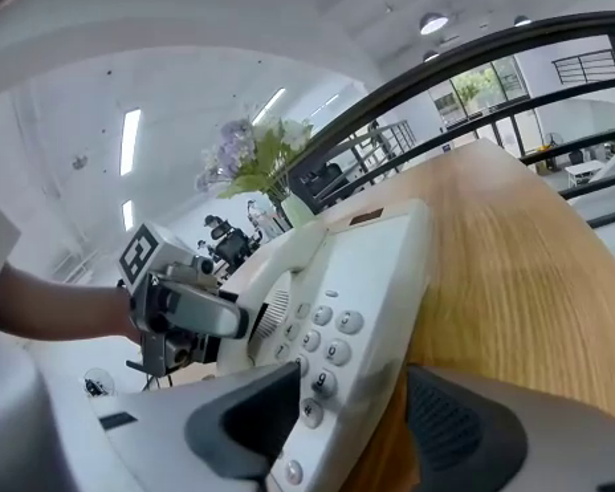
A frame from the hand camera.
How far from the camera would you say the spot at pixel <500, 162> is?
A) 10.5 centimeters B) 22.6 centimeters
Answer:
B
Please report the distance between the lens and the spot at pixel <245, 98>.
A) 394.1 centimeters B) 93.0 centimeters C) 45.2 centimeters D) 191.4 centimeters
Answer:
A
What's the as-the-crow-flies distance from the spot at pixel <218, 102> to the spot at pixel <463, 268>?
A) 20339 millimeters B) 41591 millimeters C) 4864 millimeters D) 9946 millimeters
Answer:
C
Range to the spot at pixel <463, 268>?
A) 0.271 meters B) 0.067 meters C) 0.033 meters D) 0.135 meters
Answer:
D
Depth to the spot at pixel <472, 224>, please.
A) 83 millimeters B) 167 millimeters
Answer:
B
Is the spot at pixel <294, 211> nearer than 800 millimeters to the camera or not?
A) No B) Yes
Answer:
B
